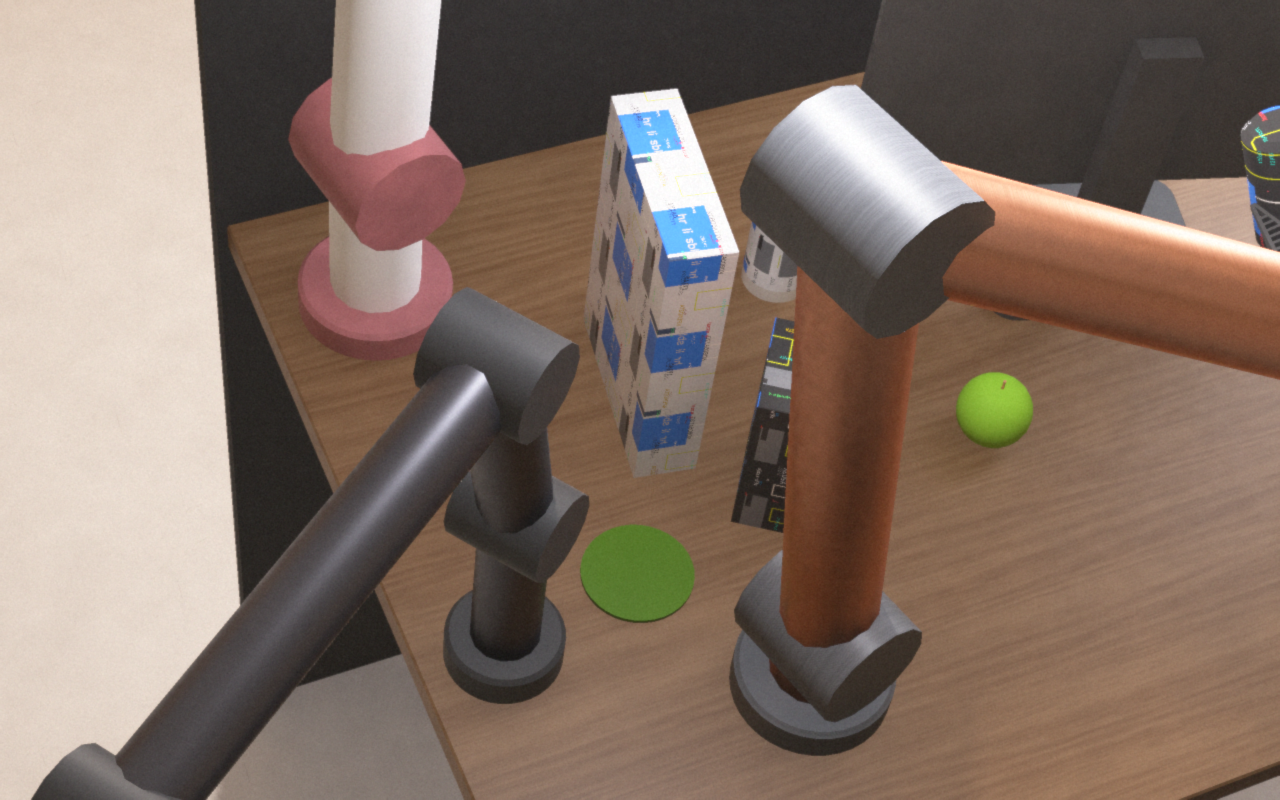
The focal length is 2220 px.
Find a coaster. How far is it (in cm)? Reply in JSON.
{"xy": [637, 573], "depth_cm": 184.7}
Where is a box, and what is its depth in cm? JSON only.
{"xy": [658, 281], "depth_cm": 173.3}
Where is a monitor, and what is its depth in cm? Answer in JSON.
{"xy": [1080, 90], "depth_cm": 194.9}
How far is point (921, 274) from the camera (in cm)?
125.1
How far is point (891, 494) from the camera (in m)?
1.52
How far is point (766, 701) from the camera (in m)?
1.75
